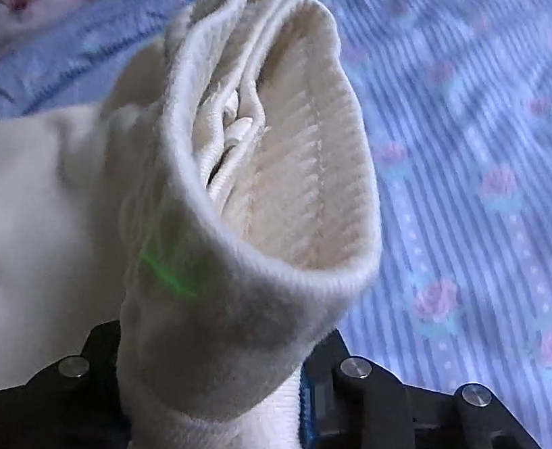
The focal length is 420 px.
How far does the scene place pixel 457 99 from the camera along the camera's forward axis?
0.225 metres

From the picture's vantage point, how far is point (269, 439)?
0.259ft

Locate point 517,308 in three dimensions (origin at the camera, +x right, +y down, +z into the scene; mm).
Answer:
(108, 40, 161)

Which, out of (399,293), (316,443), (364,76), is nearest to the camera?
(316,443)

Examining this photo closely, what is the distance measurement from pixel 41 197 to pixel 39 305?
0.067m

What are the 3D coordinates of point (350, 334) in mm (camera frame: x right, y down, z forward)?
(34, 49, 181)

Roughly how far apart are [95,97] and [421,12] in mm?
293

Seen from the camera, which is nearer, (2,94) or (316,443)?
(316,443)

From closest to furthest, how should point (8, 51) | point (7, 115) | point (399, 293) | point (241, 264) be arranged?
point (241, 264)
point (399, 293)
point (7, 115)
point (8, 51)

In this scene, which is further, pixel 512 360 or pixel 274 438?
pixel 512 360

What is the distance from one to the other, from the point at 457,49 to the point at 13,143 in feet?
1.000

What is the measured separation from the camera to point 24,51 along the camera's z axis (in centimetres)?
45.6

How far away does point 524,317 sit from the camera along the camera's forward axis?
0.157 meters

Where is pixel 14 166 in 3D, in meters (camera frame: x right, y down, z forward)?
(-0.162, -0.033, 0.220)

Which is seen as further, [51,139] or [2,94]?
[2,94]

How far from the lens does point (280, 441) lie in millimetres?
79

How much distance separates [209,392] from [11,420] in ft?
0.132

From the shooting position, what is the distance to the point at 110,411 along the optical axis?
71mm

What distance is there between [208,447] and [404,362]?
0.117 meters

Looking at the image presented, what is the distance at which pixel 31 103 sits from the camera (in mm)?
398

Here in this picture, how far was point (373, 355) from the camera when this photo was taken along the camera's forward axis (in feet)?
0.567

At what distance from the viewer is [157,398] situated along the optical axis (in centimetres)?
6.6

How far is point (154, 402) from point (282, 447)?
0.098 feet
